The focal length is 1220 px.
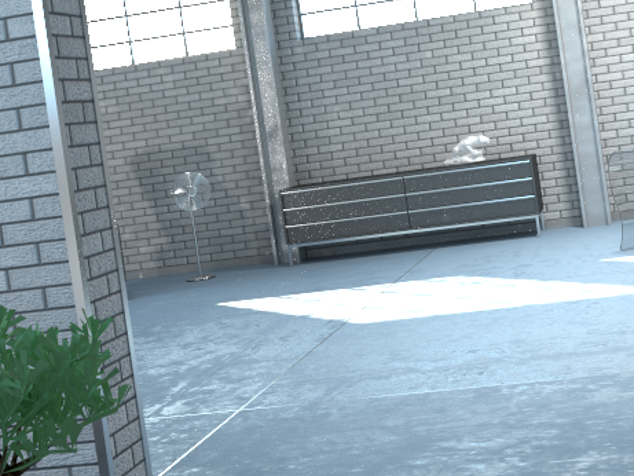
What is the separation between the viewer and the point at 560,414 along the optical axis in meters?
4.54

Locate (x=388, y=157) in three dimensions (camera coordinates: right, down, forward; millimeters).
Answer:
(652, -733, 11082)

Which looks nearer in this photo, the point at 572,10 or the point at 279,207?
the point at 572,10

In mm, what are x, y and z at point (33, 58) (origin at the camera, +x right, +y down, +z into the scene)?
(-892, -569, 3898)

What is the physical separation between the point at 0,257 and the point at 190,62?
7637mm

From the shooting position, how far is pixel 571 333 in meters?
6.00

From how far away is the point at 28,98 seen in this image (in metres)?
3.92

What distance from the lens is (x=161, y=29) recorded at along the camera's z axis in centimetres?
1170

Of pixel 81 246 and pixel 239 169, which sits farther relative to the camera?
pixel 239 169

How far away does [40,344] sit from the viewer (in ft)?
2.07

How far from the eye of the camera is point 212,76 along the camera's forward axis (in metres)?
11.4

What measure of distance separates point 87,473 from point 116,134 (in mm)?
7987

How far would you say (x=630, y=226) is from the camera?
28.3ft

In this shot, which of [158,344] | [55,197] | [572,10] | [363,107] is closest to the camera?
[55,197]

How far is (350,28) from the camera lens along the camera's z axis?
36.8 feet

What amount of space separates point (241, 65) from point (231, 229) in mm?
1533

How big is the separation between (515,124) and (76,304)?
24.1 ft

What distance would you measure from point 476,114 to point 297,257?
2063 mm

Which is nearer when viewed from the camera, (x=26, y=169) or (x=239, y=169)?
(x=26, y=169)

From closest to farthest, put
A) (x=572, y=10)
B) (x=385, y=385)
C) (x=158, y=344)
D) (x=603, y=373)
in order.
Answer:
(x=603, y=373) < (x=385, y=385) < (x=158, y=344) < (x=572, y=10)

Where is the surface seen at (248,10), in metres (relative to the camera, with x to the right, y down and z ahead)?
(-0.63, -2.07, 11.02)

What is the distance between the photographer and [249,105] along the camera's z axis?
447 inches

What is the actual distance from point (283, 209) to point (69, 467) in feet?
22.6
